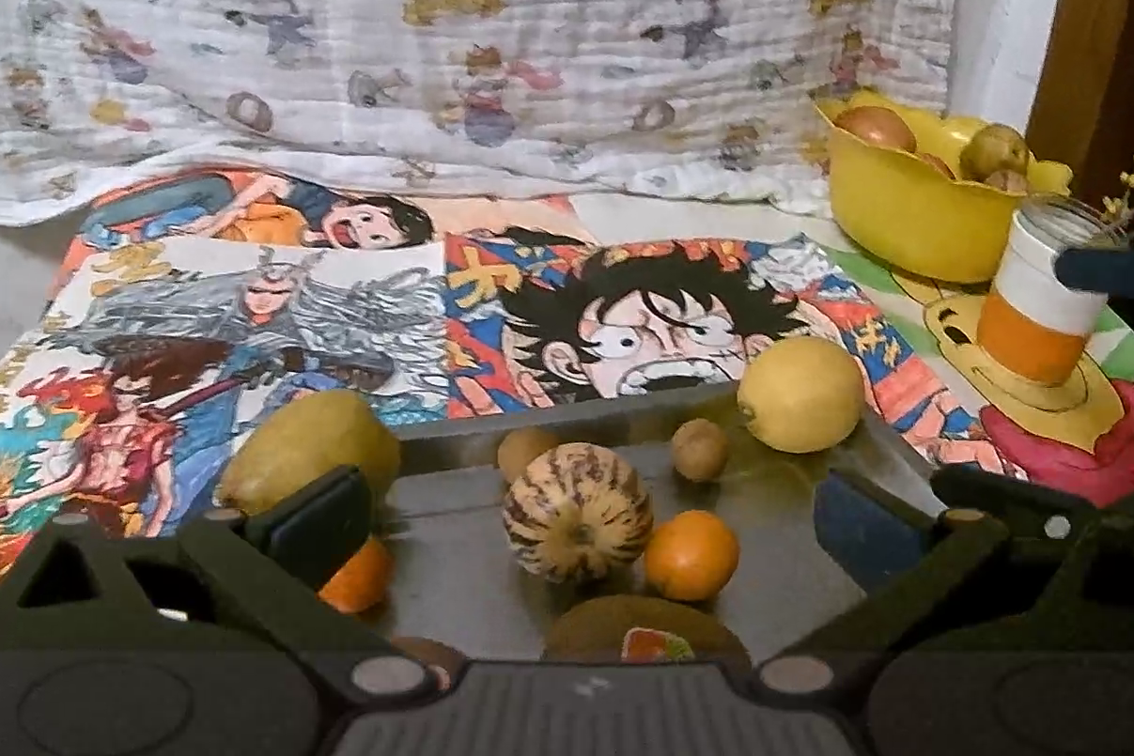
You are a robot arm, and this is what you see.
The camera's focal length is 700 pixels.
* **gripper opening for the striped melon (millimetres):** 50
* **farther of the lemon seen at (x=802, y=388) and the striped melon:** lemon
